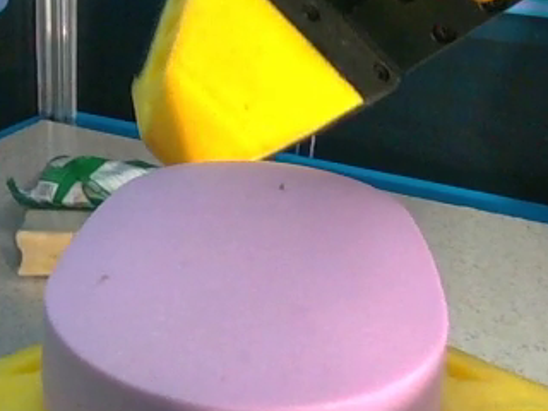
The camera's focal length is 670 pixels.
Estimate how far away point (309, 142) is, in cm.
83.6
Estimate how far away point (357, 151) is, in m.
0.816
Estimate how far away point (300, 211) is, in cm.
7.8
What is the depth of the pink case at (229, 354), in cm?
5.9
